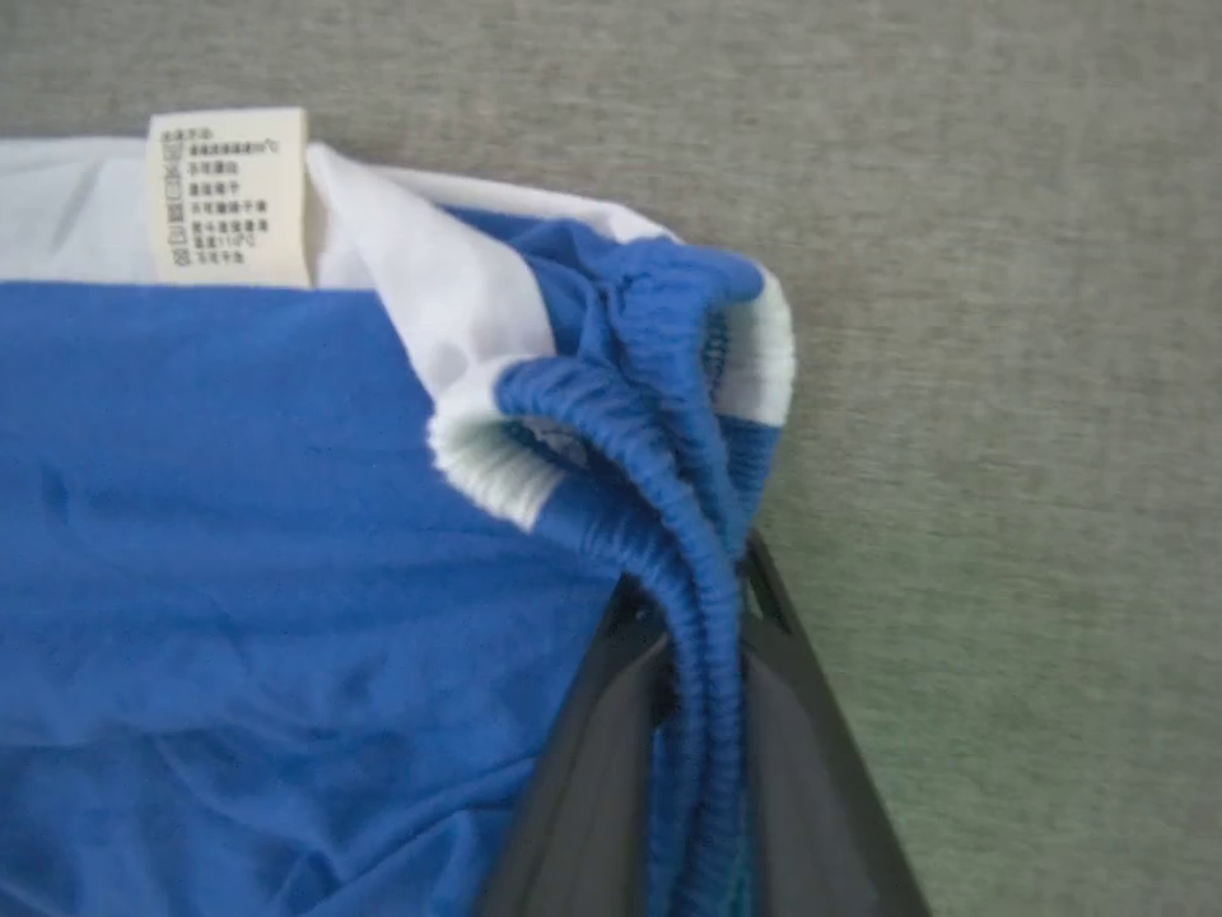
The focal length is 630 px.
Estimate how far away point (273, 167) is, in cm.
9.7
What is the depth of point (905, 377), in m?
0.101
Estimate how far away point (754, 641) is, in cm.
7.6
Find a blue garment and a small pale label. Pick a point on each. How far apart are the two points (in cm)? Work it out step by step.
Blue garment: at (236, 647), depth: about 10.6 cm
Small pale label: at (224, 167), depth: about 9.7 cm
Difference in the image plane: about 7.9 cm
Depth difference = 10.6 - 9.7 = 0.9 cm
Straight-line distance = sqrt(difference in the image plane^2 + depth difference^2) = sqrt(7.9^2 + 0.9^2) = 8.0 cm
